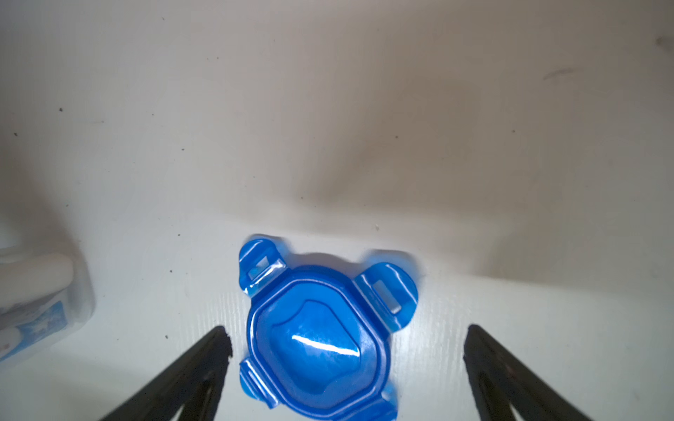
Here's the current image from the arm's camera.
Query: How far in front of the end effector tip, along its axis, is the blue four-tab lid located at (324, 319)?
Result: 31 mm
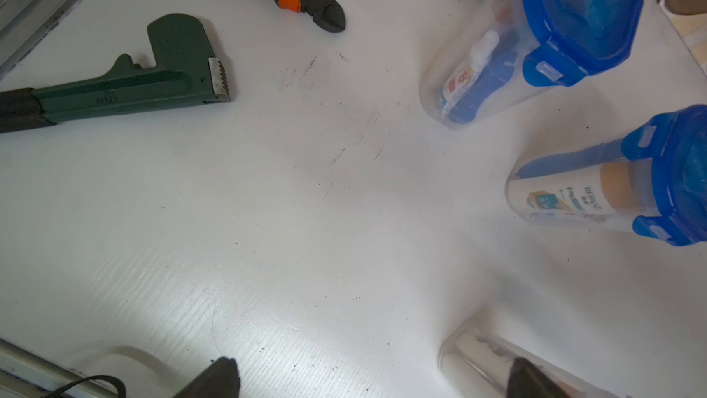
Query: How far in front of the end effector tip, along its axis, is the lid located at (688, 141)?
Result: 115 mm
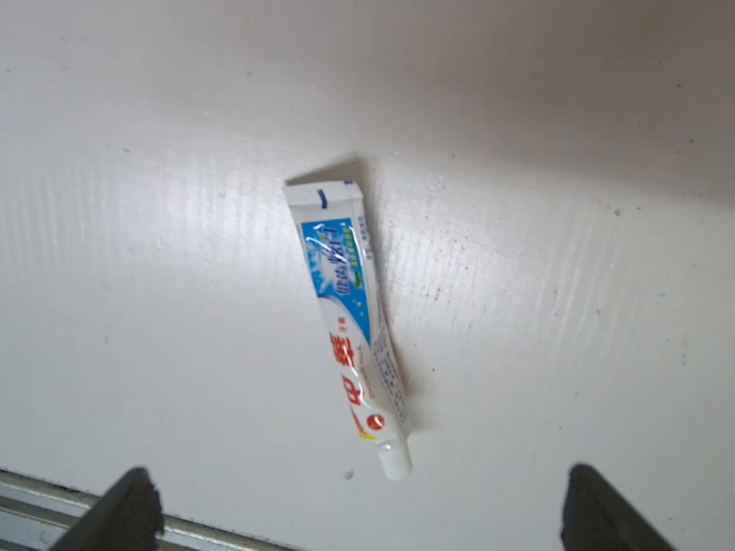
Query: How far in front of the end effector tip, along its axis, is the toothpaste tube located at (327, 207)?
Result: 90 mm
